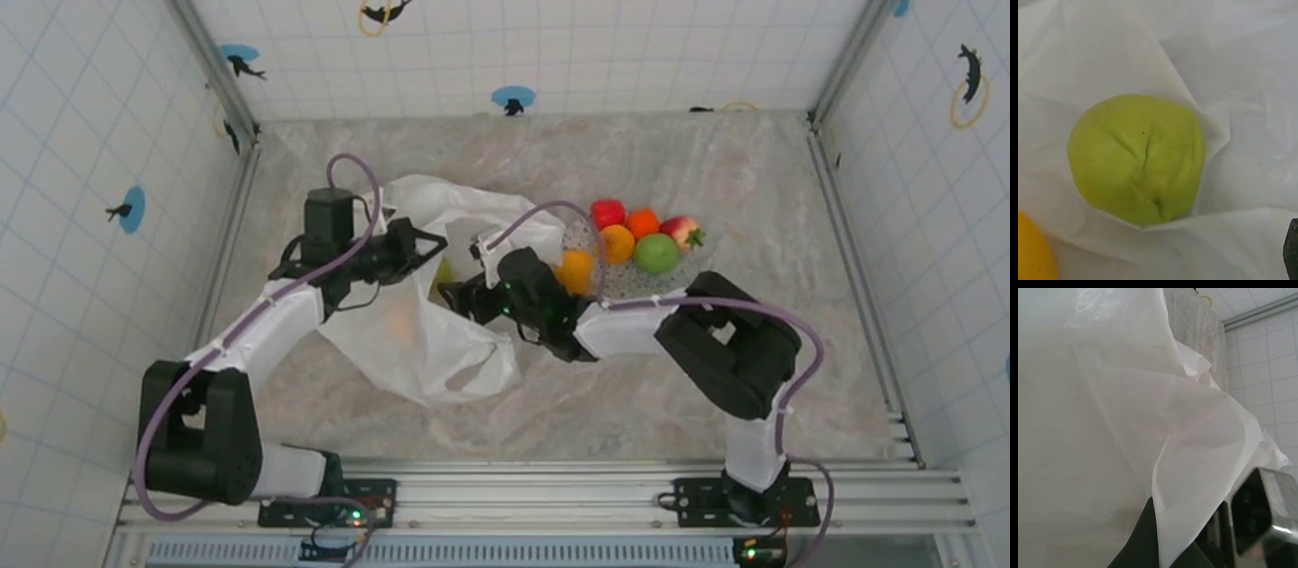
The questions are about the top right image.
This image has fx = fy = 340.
Is the green fruit at pixel <1136, 159>'s width under 30 mm?
A) Yes
B) No
=> B) No
How far away does the green fruit at pixel <1136, 159> sit from the point where this was shot?
A) 285 mm
B) 154 mm
=> B) 154 mm
